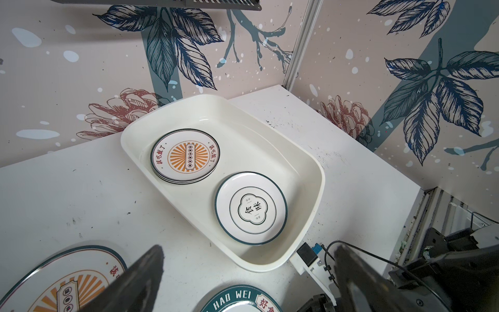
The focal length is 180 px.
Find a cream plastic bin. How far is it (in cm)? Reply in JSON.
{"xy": [269, 151], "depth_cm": 54.9}
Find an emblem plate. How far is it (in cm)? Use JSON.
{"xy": [251, 208], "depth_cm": 44.2}
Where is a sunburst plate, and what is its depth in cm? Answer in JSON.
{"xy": [61, 283], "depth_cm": 29.7}
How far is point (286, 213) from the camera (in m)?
0.432
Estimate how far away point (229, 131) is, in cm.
59.8
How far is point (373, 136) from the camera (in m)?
0.727
